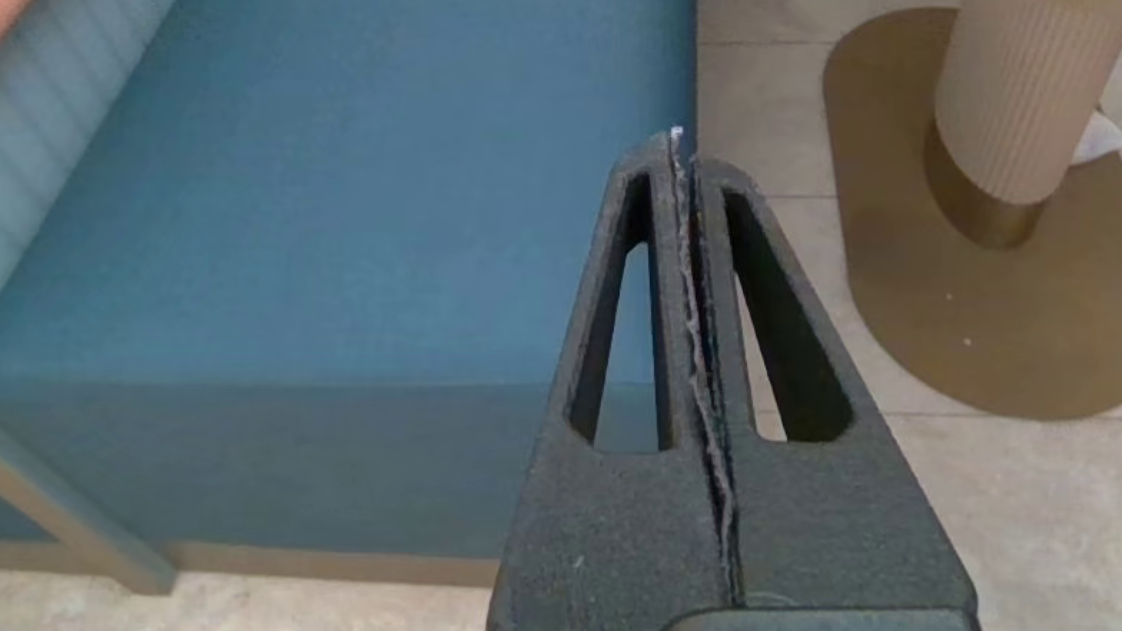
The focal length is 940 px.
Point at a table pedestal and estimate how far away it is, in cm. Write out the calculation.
Position in the image: (1011, 285)
Edges: (962, 9), (1036, 416)
Size in the image = √((1036 - 962)² + (416 - 9)²) = 414 px
Physical size ≈ 46.0 cm
Distance = focal length · physical size / size in the image = 940 · 46.0 / 414 = 104.4 cm
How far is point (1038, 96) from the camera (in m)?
0.980
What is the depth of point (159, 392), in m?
0.603
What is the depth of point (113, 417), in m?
0.630
